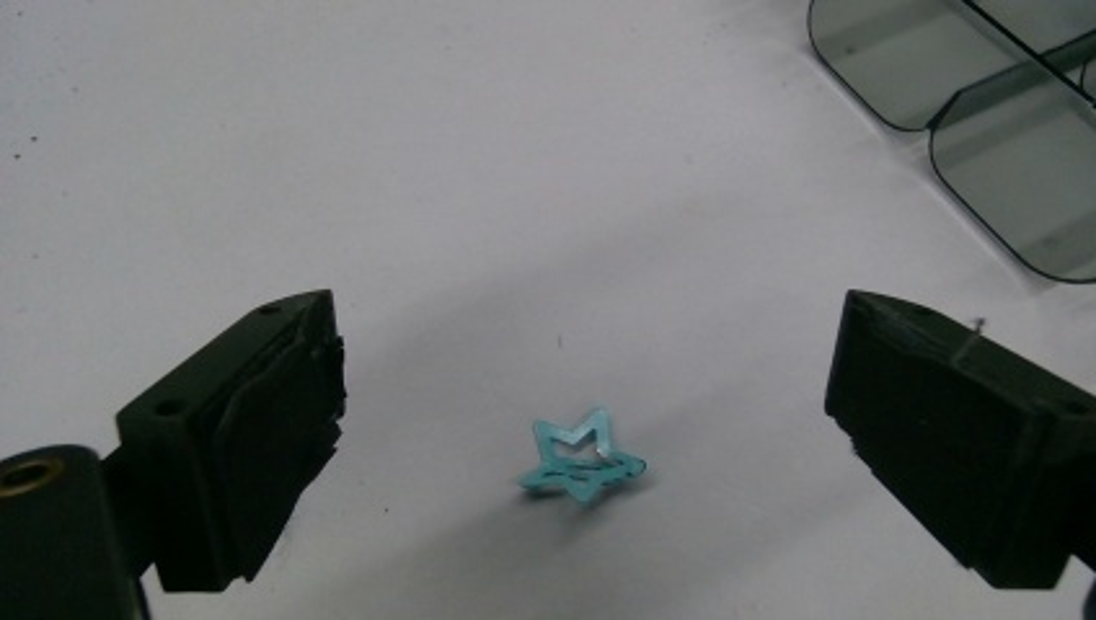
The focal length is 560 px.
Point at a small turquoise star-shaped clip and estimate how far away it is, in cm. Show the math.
Position in the image: (582, 458)
Opposite edges: (573, 427), (588, 501)
Span in the image = √((588 − 573)² + (501 − 427)²) = 76 px
Real span ≈ 1.9 cm
Distance = focal length × real span ÷ span in the image = 560 × 1.9 ÷ 76 = 14.0 cm
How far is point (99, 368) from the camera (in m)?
0.163
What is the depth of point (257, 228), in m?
0.180
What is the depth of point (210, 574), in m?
0.066
